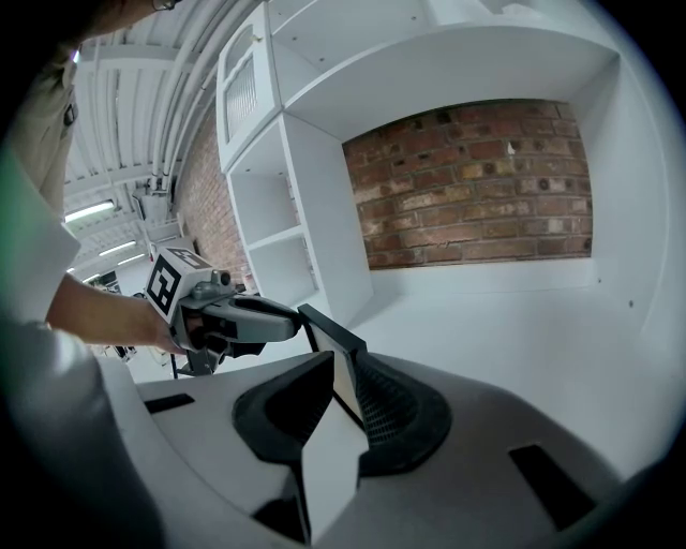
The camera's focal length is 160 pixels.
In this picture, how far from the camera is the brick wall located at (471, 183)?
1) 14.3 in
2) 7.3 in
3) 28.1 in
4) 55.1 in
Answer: 1)
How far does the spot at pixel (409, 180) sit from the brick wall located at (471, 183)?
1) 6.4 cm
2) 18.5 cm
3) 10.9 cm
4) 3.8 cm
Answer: 2)
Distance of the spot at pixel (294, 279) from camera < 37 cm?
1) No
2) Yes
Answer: 1)
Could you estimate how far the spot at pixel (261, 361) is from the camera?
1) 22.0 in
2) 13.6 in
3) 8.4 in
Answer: 2)
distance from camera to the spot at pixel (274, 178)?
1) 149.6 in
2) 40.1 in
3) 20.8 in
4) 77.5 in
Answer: 3)
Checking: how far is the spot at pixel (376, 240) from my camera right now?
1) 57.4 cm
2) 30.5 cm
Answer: 1)
